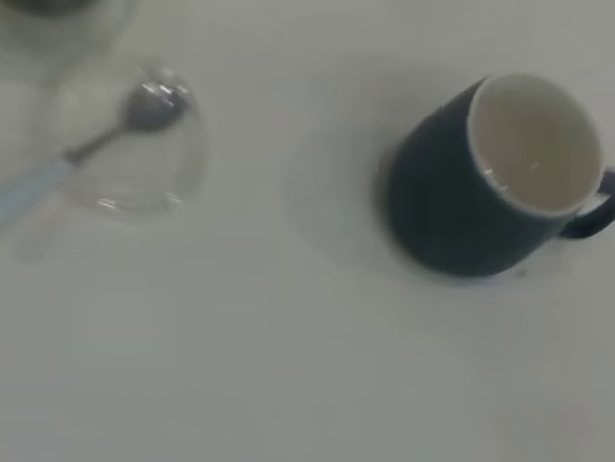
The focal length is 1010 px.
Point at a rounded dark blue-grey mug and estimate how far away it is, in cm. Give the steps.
Pixel: (498, 173)
Edges: (397, 240), (593, 125)
Apparent span = √((593 - 397)² + (240 - 125)²) = 227 px
True span ≈ 11.6 cm
Distance = focal length · true span / apparent span = 1010 · 11.6 / 227 = 51.6 cm
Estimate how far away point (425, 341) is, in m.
0.558
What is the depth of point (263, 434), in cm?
50.8
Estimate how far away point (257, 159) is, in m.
0.546
